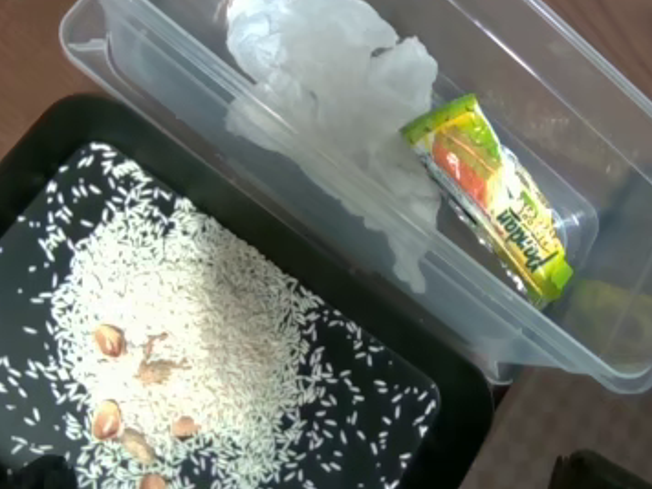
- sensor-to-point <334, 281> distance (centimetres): 34
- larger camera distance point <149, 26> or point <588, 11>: point <588, 11>
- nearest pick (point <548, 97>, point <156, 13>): point <156, 13>
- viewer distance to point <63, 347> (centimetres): 29
